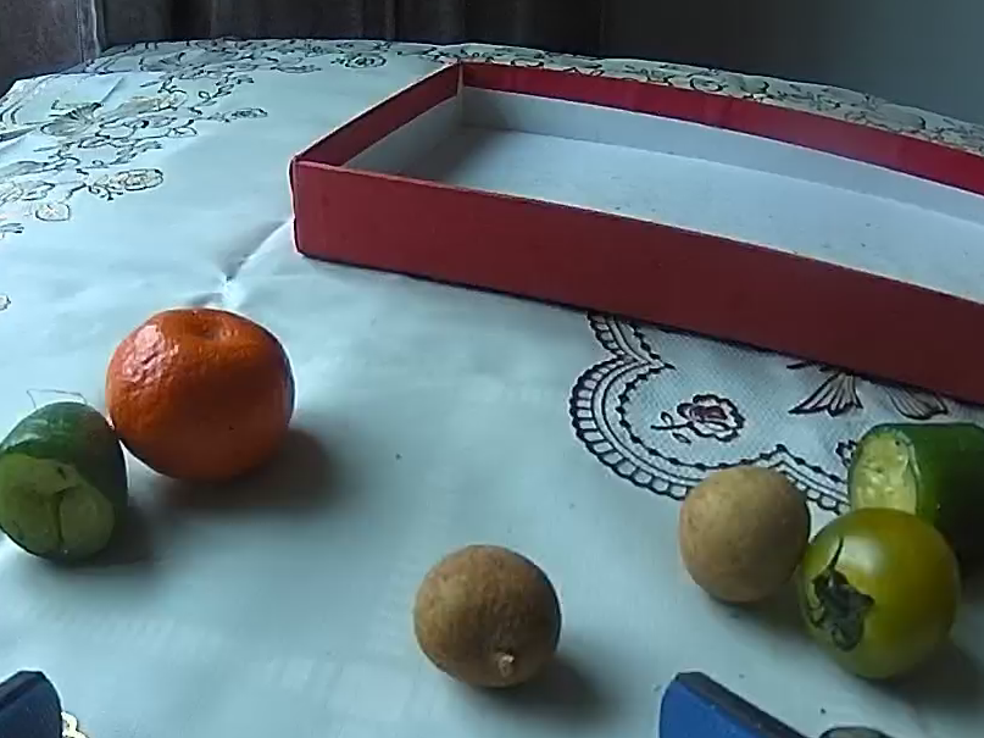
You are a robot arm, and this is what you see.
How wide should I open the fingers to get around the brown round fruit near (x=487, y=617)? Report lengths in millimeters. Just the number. 27
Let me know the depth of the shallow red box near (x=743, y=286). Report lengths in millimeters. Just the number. 248
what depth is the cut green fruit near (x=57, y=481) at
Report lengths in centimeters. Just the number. 18.7
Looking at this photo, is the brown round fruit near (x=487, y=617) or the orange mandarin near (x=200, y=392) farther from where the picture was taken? orange mandarin
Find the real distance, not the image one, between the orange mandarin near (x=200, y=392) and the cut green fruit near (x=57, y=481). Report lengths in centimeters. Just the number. 3.8
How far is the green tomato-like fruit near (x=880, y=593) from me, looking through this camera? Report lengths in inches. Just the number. 5.8
